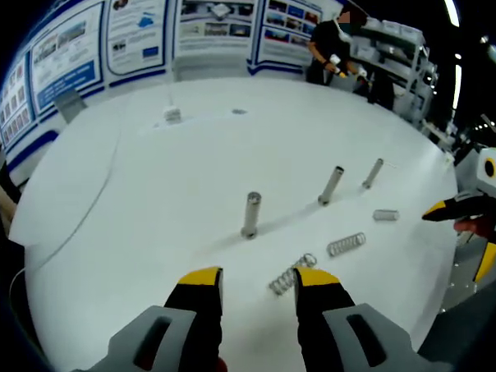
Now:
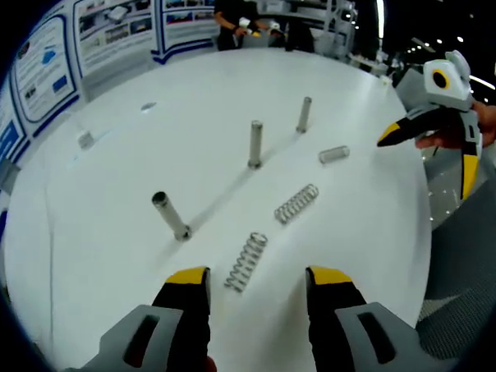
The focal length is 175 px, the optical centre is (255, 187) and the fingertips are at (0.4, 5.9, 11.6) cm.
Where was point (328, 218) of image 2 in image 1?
[365, 264]
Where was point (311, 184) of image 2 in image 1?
[362, 233]
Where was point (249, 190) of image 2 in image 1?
[313, 220]
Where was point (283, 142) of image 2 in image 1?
[350, 191]
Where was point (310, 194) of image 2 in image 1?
[358, 240]
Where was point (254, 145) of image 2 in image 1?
[331, 185]
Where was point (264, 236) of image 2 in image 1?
[315, 259]
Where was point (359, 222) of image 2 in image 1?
[386, 277]
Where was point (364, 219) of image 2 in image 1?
[390, 276]
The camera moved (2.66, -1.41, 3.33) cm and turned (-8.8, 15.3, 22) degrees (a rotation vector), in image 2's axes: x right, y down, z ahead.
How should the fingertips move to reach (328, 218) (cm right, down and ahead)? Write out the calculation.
Same point in image 1: (365, 264)
Lens distortion: too large to triangulate
Estimated depth ≈ 16.8 cm
Right of the camera ≈ 7.7 cm
Down from the camera ≈ 3.2 cm
Offset = (right, down, depth) − fingertips = (7.7, 3.2, 16.8) − (0.4, 5.9, 11.6) = (7.3, -2.7, 5.2) cm
Between the fingers? no
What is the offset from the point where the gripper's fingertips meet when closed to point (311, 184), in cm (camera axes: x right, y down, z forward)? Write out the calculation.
Same point in image 1: (362, 233)
Lens distortion: noticeable, but triangulation still works here
With the camera's turn undone = (362, 233) rotated by (8.8, -15.3, -22) degrees = (309, 173)
Disparity in y = 173 − 184 = -11 px
Pixels from centre = 173 − 187 = -14 px
Depth = (focal length × move down − pixels from centre × move ahead) / disparity = (175 × (-1.41) − (-14) × 3.33) / (-11) = (-246.75 − (-46.62)) / (-11) = -200.13 / (-11) = 18.2 cm
Right of the camera ≈ 6.1 cm
Down from the camera ≈ -0.3 cm
Offset = (right, down, depth) − fingertips = (6.1, -0.3, 18.2) − (0.4, 5.9, 11.6) = (5.7, -6.2, 6.6) cm
Between the fingers? no
